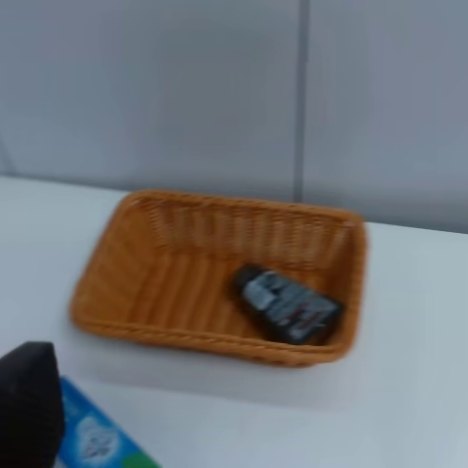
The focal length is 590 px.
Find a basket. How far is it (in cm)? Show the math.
Location: (123, 283)
Edges: (90, 256), (362, 295)
Apparent size = sqrt((362 - 90)^2 + (295 - 256)^2) = 275 px
Actual size: about 29.2 cm
Distance from the camera = focal length * actual size / apparent size = 590 * 29.2 / 275 = 62.6 cm
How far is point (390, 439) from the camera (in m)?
0.602
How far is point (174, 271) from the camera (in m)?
0.713
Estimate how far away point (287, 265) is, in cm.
71.6
